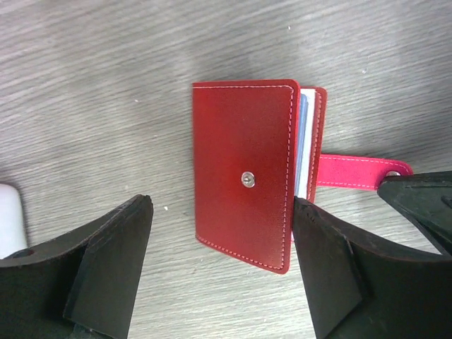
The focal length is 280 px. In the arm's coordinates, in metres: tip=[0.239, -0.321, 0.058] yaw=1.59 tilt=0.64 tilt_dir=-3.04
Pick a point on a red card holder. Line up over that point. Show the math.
Red card holder: pixel (245, 128)
Spot straight below the gripper: (222, 195)
Gap right in the picture: about 0.014 m
Gap up in the picture: about 0.040 m
Picture right, in the arm's axes = (cos(yaw), sin(yaw)) = (cos(1.59), sin(1.59)) = (-0.019, 1.000)
Picture up, in the arm's axes = (-sin(yaw), cos(yaw)) = (-1.000, -0.019)
Move = gap right * picture right + gap up * picture up = 0.014 * (-0.019, 1.000) + 0.040 * (-1.000, -0.019) = (-0.040, 0.013) m
Target = tip + move = (0.239, -0.321) + (-0.040, 0.013) = (0.199, -0.308) m
Length of the move = sqrt((-0.040)^2 + 0.013^2) = 0.042 m
Already lined up (within 0.02 m)? 0.042 >= 0.02, so no
